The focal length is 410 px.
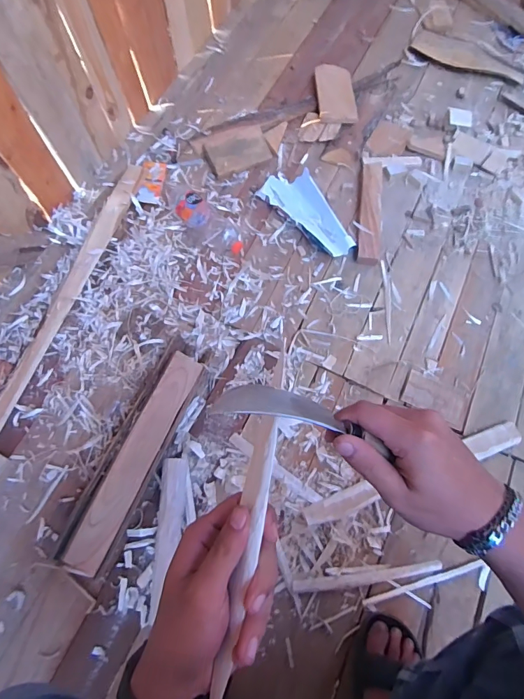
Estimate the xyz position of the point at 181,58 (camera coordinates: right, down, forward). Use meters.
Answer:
(-0.208, -0.748, 1.050)

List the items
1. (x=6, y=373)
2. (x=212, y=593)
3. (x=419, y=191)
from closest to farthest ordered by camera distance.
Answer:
(x=212, y=593) < (x=6, y=373) < (x=419, y=191)

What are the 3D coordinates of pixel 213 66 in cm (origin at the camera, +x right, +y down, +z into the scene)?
(-13.3, -77.3, 111.4)

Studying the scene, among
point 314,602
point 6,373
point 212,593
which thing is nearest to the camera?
point 212,593

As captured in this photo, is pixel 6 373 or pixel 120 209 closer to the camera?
pixel 6 373

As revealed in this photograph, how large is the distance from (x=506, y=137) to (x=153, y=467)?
46.59 inches

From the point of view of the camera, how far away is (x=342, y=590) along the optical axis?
69.0 centimetres

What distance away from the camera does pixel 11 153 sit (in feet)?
2.411

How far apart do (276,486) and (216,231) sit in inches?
22.33

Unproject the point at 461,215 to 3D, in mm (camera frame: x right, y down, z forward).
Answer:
(480, -322, 982)

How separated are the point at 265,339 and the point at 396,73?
0.900 meters

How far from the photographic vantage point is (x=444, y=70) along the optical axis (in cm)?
116.6

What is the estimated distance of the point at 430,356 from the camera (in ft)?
2.799

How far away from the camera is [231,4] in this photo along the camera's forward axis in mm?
1168

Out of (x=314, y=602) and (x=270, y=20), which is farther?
(x=270, y=20)

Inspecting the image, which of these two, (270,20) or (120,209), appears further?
(270,20)

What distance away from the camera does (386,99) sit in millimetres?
1110

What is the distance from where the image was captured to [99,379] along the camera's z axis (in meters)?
0.790

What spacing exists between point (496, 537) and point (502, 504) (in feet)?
0.075

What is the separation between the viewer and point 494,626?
38.3 centimetres

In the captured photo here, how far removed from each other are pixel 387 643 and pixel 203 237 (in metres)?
0.837

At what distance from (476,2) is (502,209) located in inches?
32.04

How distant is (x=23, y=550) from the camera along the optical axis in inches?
27.07
